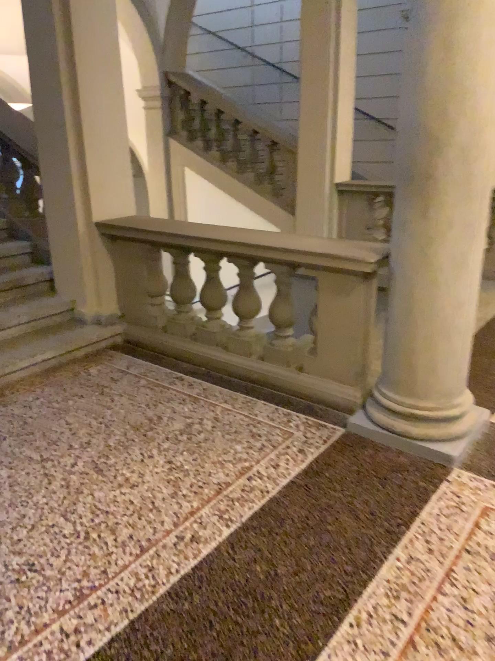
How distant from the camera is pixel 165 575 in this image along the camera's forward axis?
6.19 ft

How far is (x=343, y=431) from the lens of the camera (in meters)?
2.75

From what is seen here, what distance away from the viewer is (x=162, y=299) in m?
3.69

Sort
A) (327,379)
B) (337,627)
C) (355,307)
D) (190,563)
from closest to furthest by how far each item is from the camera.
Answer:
(337,627) < (190,563) < (355,307) < (327,379)

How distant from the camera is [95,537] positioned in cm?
207

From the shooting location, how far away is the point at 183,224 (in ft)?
11.2

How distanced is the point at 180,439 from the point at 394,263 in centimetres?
132

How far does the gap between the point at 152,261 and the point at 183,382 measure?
2.87 feet

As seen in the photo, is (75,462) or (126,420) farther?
(126,420)

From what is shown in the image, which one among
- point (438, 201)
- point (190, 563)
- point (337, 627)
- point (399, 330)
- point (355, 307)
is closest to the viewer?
point (337, 627)

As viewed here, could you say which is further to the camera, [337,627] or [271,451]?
[271,451]

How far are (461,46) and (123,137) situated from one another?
89.8 inches

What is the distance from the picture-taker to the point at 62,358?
3525mm

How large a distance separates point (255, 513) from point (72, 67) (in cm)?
294

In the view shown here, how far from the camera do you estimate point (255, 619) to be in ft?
5.61

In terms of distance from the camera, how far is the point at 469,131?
2.12 meters

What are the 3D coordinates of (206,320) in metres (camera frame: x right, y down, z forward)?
(-0.26, -0.02, 3.53)

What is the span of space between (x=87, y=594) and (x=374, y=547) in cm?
100

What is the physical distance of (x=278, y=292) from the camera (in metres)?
3.16

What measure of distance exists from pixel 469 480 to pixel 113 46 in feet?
10.5

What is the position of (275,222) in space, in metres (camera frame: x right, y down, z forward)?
(0.18, -0.63, 3.43)

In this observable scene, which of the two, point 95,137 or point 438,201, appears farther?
point 95,137

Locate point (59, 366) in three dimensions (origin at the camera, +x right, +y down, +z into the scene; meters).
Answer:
(-1.20, 0.28, 3.52)
